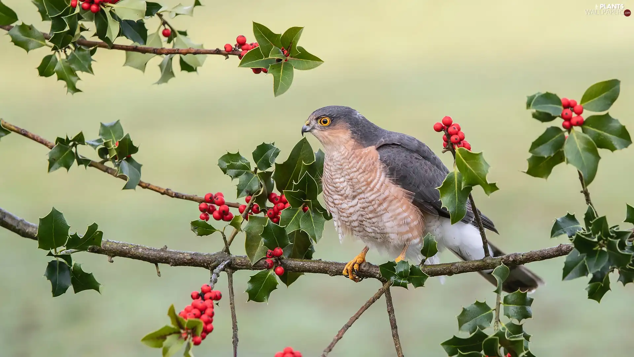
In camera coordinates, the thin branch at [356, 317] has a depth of 1.053 metres.
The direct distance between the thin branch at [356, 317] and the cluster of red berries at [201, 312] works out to 0.198 metres.
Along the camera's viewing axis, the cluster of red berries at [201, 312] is 0.954 metres out.
